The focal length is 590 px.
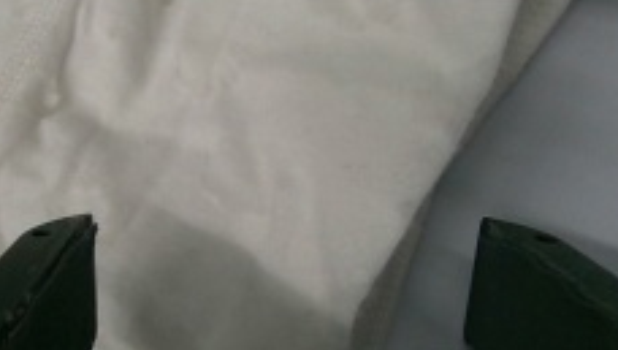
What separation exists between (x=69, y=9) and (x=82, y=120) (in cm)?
2.9

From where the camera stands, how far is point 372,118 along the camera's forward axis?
4.06 inches

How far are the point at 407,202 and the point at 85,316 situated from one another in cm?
5.4

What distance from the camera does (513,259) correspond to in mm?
84

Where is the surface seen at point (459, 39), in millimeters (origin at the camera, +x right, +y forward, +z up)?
(24, 102, 22)

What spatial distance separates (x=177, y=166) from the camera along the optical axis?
117 millimetres

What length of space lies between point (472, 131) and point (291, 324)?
0.180ft

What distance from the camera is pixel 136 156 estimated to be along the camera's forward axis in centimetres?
12.0

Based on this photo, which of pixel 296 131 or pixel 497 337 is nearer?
pixel 497 337

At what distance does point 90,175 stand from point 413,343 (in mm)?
71

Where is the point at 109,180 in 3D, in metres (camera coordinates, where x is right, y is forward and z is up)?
(-0.040, 0.115, -0.001)

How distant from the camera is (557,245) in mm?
84

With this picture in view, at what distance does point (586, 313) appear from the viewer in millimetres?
71

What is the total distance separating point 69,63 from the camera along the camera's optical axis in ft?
0.43

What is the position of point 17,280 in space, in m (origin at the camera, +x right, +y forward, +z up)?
(-0.036, 0.069, -0.013)

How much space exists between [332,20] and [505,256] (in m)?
0.06

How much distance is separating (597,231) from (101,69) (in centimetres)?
10.5

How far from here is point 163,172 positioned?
0.12 metres

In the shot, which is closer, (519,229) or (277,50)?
(519,229)

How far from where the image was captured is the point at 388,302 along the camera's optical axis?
11.1 centimetres
